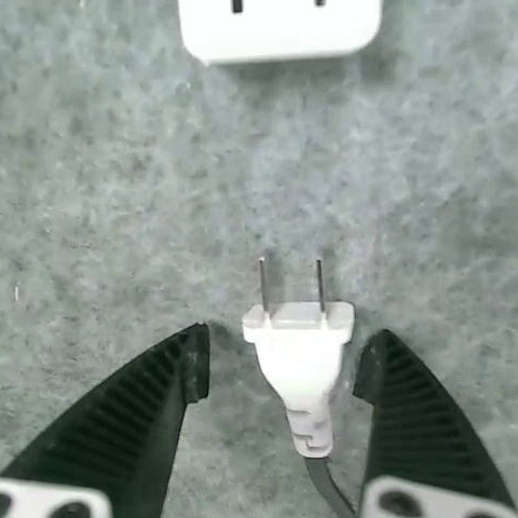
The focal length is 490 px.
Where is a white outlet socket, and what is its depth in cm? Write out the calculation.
Pixel: (282, 24)
Endpoints: (181, 32), (377, 32)
Size in the image = 377 - 181 = 196 px
Physical size ≈ 3.0 cm
Depth = focal length * physical size / size in the image = 490 * 3.0 / 196 = 7.5 cm
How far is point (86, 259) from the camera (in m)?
0.12
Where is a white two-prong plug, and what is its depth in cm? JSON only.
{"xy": [301, 348], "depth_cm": 11.2}
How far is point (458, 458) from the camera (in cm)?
8.3
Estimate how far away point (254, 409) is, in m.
0.14
